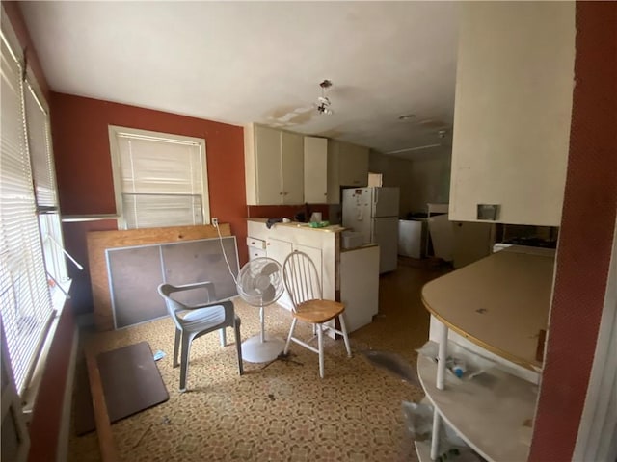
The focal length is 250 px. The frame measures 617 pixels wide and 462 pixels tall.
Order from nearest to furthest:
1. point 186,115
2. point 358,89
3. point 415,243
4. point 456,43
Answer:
point 456,43 < point 358,89 < point 186,115 < point 415,243

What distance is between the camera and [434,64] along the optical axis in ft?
6.04

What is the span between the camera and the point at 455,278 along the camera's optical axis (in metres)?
1.36

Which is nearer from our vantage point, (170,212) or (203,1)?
(203,1)

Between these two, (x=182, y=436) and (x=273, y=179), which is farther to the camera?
(x=273, y=179)

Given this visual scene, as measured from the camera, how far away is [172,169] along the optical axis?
298cm

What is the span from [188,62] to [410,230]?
15.4 ft

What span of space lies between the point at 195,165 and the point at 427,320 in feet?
10.7

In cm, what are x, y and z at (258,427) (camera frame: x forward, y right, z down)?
(150, -30, 117)

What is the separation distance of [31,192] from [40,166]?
0.59 metres

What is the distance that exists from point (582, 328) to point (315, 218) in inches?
109

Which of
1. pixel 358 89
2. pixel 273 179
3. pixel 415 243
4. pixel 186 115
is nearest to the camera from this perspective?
pixel 358 89

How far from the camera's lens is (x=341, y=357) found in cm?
213

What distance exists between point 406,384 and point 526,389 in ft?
2.78

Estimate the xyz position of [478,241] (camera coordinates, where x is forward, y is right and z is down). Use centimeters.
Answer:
(413, 278, 17)

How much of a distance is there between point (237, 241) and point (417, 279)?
2882 mm

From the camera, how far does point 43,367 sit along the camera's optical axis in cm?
119

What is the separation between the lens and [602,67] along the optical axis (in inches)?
19.0

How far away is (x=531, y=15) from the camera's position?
0.73 m

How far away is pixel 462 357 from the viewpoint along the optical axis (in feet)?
4.33

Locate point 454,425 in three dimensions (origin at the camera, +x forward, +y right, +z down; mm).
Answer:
(964, 557, 745)

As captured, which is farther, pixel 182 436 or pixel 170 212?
pixel 170 212

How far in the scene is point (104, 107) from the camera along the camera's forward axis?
2553mm
